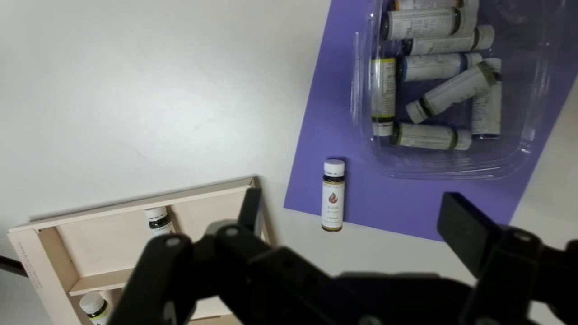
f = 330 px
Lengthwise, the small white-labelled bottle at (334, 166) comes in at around 8.0 centimetres.
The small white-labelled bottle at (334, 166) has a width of 2.4 centimetres.
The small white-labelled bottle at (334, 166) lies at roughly 34.7 centimetres from the camera.
